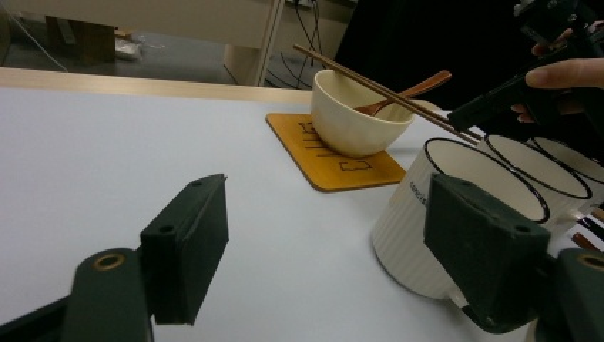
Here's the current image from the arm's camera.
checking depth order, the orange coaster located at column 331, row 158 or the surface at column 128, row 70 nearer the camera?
The orange coaster located at column 331, row 158 is closer to the camera.

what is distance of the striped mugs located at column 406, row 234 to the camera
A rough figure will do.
Approximately 22cm.

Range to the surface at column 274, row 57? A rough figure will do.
About 249cm from the camera.

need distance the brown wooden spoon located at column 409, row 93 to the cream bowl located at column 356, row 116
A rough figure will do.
12cm

